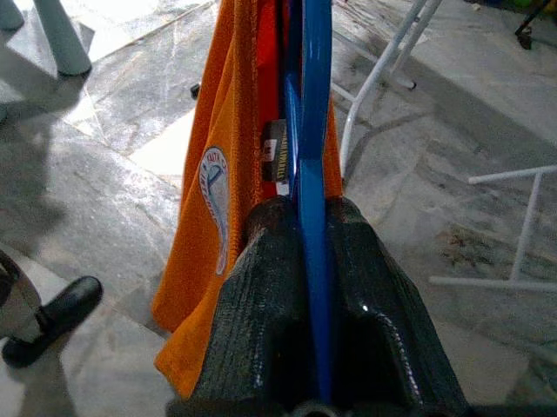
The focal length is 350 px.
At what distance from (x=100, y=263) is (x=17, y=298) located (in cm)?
28.5

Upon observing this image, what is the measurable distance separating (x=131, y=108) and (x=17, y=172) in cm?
31.4

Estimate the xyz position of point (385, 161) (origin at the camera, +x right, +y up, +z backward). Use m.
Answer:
(0.332, 0.134, -1.080)

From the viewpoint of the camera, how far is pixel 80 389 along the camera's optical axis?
643 mm

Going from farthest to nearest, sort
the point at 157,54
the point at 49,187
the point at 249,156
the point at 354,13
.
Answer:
the point at 354,13
the point at 157,54
the point at 49,187
the point at 249,156

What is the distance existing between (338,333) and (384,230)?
939mm

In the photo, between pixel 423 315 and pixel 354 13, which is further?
pixel 354 13

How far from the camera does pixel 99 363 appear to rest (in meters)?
0.668

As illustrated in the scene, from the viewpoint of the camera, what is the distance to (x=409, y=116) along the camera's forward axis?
1202mm

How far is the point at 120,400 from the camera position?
64.9 cm

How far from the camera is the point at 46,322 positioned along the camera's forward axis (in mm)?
639

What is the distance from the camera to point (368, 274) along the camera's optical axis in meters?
0.063

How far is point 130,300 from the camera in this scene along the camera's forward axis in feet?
2.390

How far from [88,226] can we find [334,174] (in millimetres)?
807

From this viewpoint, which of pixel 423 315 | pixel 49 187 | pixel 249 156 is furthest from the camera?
pixel 49 187

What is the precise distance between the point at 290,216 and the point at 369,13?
163.0 cm

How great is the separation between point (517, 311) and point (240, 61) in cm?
110.0

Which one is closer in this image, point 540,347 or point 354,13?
point 540,347

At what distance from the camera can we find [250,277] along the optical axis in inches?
2.50

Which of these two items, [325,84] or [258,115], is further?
[258,115]

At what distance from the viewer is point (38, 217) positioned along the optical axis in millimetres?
767

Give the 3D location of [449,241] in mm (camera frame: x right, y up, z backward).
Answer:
(487, -102, -991)

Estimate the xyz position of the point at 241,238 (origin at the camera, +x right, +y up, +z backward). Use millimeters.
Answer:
(-10, -10, -102)
